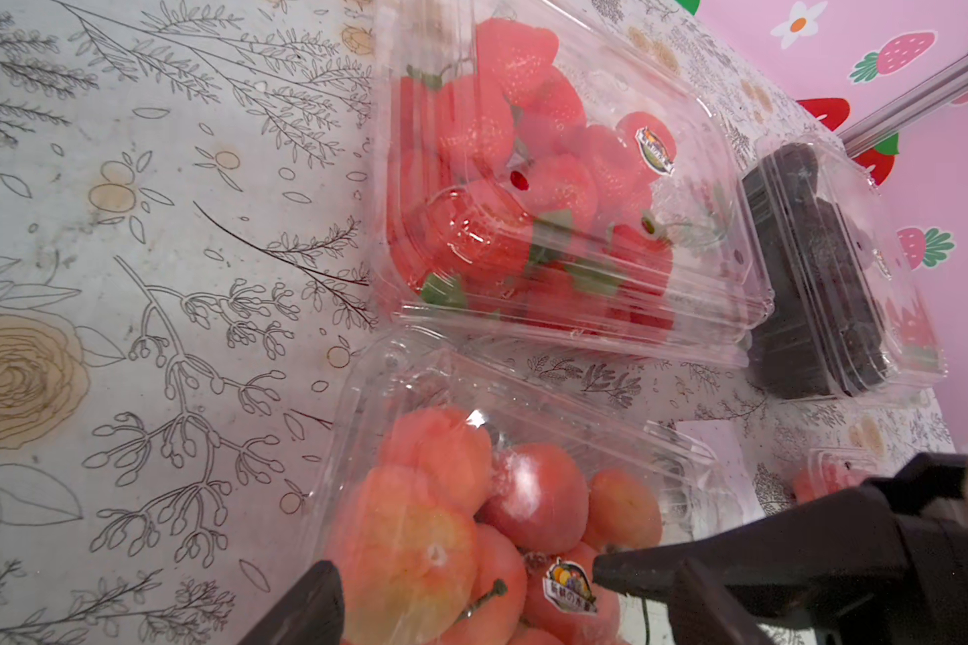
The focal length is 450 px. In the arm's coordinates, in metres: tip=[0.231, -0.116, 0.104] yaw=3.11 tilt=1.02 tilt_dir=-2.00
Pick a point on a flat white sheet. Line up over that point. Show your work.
Flat white sheet: pixel (710, 435)
Where the gripper would land: (377, 561)
Offset right in the picture ≈ 0.210 m
Offset up in the picture ≈ 0.065 m
Picture right, in the arm's axes = (cos(yaw), sin(yaw)) = (cos(3.11), sin(3.11)) = (-1.000, 0.032)
Picture up, in the arm's axes = (-sin(yaw), cos(yaw)) = (-0.032, -1.000)
Move = offset right · picture right + offset up · picture up = 0.210 · (-1.000, 0.032) + 0.065 · (-0.032, -1.000) = (-0.212, -0.058) m
Goal = tip + move = (0.231, -0.116) + (-0.212, -0.058) = (0.019, -0.174) m
Length of the move = √((-0.212)² + (-0.058)²) = 0.220 m
Already lined up (within 0.02 m)? 0.220 ≥ 0.02, so no
